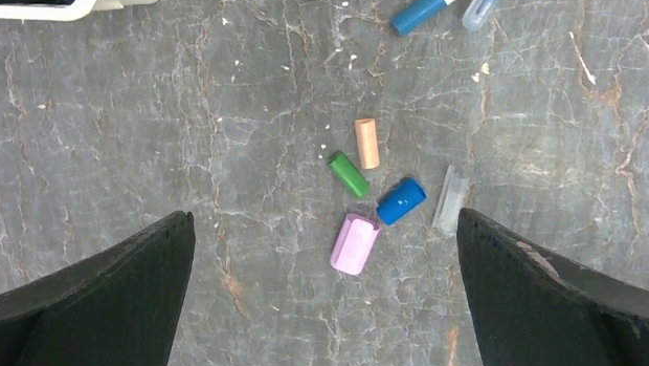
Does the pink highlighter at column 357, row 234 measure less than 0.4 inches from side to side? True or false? False.
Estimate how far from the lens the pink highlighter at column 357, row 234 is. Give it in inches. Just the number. 11.7
